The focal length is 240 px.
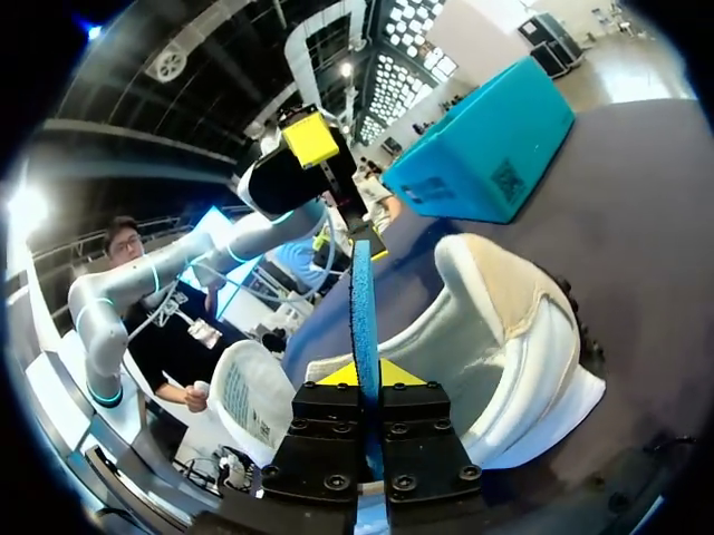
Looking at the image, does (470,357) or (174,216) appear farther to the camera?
(174,216)

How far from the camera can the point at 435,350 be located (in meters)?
0.129

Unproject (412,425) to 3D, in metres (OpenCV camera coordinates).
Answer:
(0.013, 0.051, 0.067)

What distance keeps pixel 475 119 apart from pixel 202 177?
7.300 meters

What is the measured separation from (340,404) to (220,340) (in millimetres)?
912

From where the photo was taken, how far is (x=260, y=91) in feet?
13.930

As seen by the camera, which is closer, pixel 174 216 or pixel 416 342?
pixel 416 342

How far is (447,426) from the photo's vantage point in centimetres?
6.4

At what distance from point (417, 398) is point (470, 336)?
0.060m

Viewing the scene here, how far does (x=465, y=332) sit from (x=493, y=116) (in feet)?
0.882

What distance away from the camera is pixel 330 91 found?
6118 mm

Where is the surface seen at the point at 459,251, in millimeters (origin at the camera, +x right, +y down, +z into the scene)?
(33, -9, 84)

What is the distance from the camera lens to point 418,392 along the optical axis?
80 mm

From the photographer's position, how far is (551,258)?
171 millimetres

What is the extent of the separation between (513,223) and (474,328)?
7.92 inches

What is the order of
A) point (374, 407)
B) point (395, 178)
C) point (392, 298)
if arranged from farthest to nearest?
point (395, 178), point (392, 298), point (374, 407)

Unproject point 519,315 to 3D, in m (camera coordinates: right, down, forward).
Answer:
(0.048, 0.014, 0.066)

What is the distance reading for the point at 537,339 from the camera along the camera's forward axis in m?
0.063

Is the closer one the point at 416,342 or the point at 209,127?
the point at 416,342

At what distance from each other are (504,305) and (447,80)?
820.5 centimetres

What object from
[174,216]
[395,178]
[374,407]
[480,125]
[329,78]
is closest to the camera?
[374,407]

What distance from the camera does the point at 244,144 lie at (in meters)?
5.612

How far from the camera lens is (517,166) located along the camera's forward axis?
0.238m
